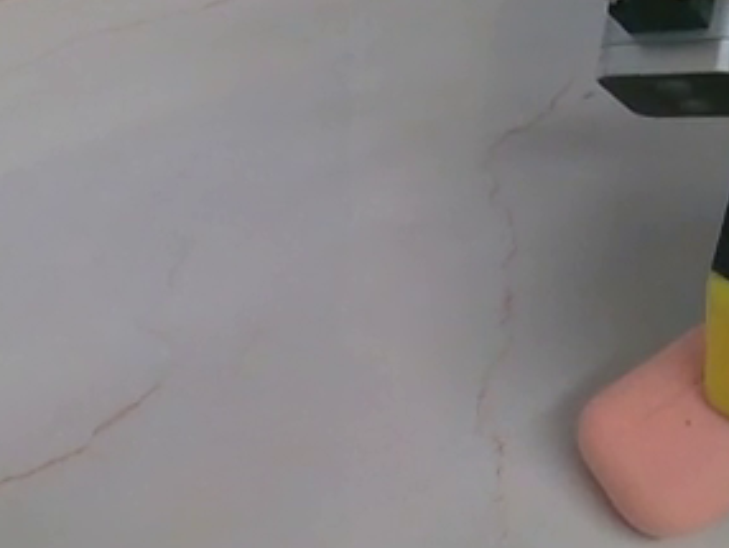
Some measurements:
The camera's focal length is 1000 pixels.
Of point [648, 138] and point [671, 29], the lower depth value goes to point [671, 29].
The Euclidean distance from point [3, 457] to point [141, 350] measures 5.8 cm.
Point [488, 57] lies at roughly 46.3 cm from the camera.
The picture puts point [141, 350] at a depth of 32.7 cm.
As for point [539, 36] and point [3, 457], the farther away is point [539, 36].
